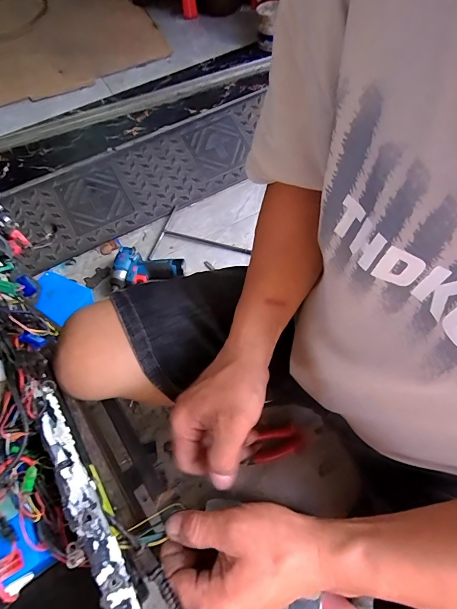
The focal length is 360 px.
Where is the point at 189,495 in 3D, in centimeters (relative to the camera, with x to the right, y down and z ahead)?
(-7.6, 37.3, 69.3)

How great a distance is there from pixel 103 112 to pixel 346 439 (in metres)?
1.21

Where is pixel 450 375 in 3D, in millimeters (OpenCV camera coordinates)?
(149, 47, 239)

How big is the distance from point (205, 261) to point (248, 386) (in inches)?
26.43

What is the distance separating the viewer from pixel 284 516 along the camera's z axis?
0.28 meters

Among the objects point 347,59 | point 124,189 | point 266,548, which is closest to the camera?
point 347,59

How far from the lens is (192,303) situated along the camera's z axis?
1.328 feet

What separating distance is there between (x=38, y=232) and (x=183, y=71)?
2.580ft

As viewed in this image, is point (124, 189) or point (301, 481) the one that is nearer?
point (301, 481)

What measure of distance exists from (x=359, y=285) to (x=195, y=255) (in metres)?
0.71

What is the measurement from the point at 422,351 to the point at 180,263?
0.72m

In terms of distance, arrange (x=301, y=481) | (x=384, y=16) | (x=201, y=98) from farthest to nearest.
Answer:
(x=201, y=98) > (x=301, y=481) > (x=384, y=16)

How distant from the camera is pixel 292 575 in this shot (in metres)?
0.26

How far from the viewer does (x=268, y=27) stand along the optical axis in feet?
3.97

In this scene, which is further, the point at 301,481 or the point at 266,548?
the point at 301,481

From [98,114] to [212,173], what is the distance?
1.450ft

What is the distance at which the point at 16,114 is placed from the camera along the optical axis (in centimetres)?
117.6

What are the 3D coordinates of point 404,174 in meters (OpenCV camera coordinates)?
(0.107, -0.079, 0.216)

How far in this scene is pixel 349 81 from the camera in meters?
0.23

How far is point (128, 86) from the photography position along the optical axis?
121.2 cm

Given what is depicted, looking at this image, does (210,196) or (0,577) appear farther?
(210,196)

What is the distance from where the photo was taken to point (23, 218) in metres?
0.99

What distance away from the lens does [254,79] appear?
3.941ft
